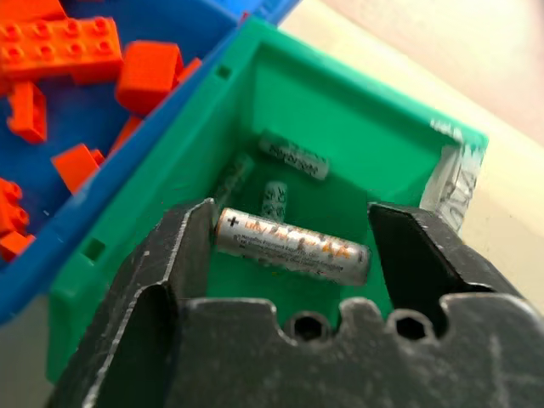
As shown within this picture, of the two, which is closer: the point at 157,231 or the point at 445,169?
the point at 157,231

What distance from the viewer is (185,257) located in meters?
0.071

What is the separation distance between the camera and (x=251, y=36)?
151 millimetres

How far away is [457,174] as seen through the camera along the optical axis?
14.4 centimetres

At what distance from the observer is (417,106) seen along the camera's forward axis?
14.9 centimetres

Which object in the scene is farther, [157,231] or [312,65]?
[312,65]

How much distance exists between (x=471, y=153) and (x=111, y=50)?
0.641ft

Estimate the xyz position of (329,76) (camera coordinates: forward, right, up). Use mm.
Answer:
(150, 28, 57)

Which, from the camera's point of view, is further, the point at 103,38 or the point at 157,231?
the point at 103,38

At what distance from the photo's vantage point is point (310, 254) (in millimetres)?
111

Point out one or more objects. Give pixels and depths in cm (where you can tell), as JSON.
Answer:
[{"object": "small green plastic bin", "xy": [357, 144]}, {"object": "slim silvery battery", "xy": [292, 247], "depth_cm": 11.1}]

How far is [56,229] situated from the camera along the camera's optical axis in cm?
11.7

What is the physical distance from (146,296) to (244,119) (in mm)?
145

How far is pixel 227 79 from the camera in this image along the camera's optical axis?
14.5cm

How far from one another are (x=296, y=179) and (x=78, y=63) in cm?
14.2

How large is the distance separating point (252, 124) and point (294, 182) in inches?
1.73

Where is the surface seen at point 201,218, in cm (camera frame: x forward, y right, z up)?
(9.1, -1.8, -0.4)

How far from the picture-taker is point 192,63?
0.628 feet
